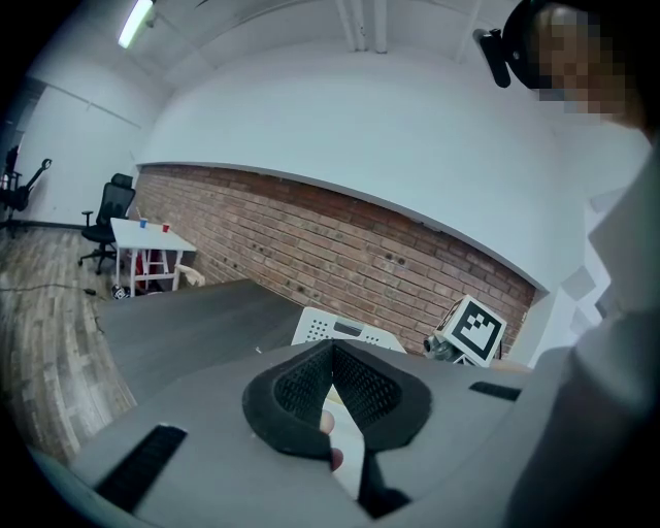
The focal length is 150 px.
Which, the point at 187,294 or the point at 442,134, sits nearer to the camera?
the point at 187,294

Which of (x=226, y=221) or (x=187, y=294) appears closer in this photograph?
(x=187, y=294)

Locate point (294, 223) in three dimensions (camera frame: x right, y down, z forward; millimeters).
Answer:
(-219, -238, 894)

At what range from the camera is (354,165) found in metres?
0.687

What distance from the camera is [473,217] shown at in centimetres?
58.4

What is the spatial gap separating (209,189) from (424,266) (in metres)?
1.663

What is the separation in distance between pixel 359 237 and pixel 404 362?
0.791m

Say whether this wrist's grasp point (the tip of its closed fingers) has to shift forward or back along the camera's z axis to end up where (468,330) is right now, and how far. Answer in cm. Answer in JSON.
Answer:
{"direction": "forward", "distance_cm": 2.7}

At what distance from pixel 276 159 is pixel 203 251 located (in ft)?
2.996

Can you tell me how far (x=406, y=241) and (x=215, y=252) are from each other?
1304 mm

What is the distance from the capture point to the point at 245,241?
961mm

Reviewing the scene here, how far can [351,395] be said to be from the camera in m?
0.077

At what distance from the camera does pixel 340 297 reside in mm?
850

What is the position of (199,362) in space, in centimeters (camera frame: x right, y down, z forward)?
(-33.7, 25.4, 28.7)

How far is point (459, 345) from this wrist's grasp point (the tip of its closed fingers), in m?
0.142

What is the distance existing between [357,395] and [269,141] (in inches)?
45.30

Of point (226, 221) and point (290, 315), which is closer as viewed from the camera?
point (290, 315)

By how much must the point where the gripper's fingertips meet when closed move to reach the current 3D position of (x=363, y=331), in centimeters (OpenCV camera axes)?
(7.9, 13.3, 29.1)

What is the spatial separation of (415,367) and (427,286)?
853 mm

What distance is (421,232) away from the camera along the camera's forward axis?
763 mm

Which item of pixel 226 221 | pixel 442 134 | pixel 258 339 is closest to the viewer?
pixel 258 339

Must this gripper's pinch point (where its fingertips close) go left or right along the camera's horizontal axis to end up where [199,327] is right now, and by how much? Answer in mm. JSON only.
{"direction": "left", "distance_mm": 435}

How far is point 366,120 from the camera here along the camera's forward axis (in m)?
0.661

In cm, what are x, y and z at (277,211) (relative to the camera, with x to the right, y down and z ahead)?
(-33.2, -32.0, 91.3)

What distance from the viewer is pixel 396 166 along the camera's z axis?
0.648 meters

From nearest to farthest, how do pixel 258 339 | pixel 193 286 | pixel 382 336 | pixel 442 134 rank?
pixel 382 336 → pixel 258 339 → pixel 442 134 → pixel 193 286

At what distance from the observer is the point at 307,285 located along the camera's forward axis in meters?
0.885
